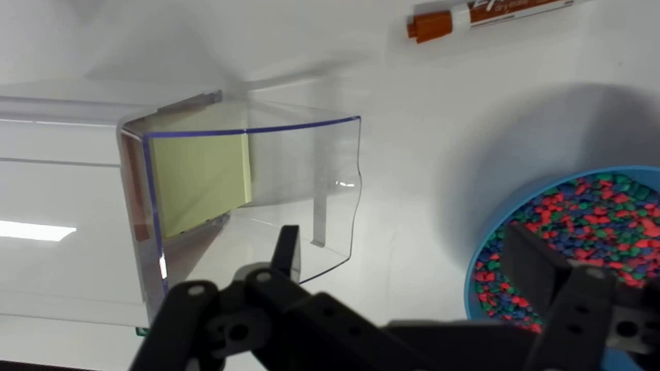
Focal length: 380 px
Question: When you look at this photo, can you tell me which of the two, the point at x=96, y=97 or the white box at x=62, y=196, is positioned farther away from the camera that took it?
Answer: the point at x=96, y=97

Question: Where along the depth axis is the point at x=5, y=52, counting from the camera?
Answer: around 29 cm

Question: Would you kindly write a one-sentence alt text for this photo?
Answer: A robot gripper's view of a white surface with a clear-fronted container and a round blue container of colourful pebbles.

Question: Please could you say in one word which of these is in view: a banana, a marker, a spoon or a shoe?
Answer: Marker

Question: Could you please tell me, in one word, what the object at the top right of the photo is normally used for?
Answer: Writing

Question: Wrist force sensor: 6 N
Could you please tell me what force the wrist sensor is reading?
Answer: It reads 6 N.

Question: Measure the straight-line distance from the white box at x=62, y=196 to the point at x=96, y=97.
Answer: around 6 cm

